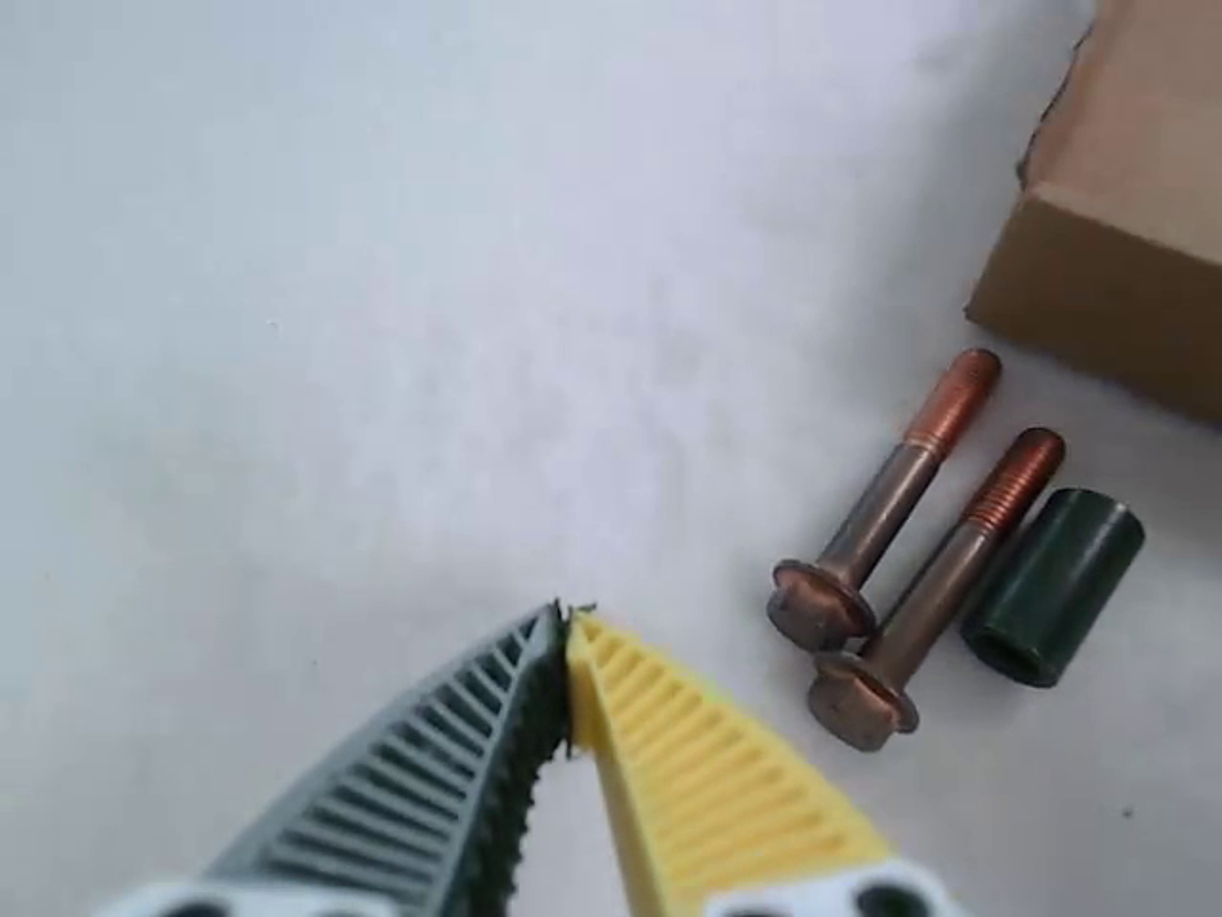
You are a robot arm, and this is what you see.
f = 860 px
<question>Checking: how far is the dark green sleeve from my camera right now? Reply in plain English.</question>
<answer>The depth of the dark green sleeve is 14.8 centimeters.</answer>
